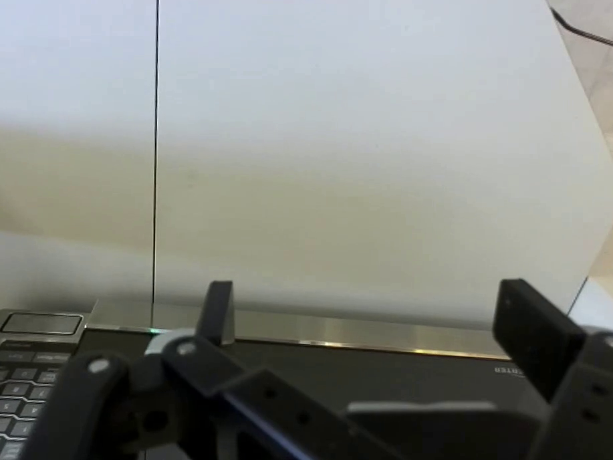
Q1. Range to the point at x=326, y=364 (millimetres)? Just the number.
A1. 483

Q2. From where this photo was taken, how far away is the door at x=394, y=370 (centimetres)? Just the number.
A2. 49.1

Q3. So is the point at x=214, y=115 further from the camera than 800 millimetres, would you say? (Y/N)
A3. N

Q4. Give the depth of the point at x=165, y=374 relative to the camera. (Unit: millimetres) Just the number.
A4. 109

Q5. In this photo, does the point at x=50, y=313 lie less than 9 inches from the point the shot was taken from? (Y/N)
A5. N

